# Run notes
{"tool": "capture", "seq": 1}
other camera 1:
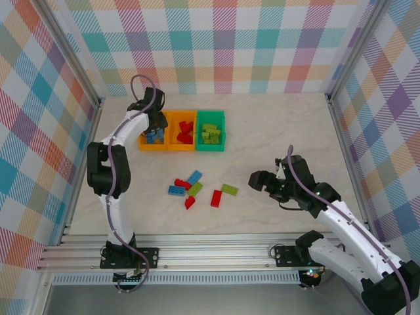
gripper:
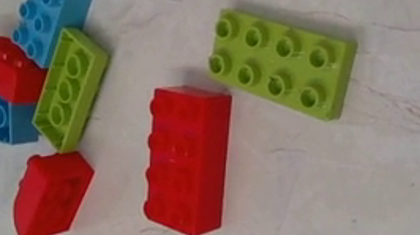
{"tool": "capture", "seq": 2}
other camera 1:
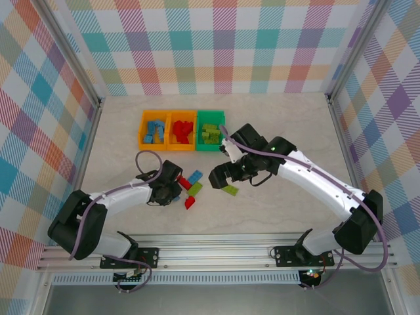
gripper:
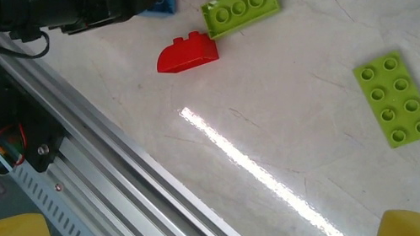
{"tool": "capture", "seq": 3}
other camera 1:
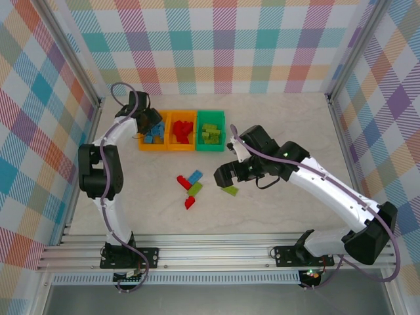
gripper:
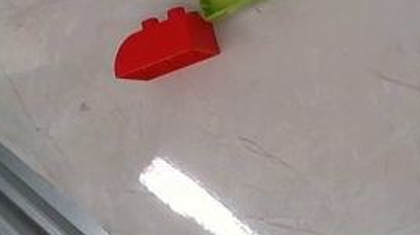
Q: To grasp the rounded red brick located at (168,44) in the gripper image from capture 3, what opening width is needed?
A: About 3 centimeters.
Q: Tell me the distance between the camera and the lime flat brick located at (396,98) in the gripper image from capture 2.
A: About 23 centimeters.
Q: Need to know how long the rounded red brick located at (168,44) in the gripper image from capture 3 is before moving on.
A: About 5 centimeters.
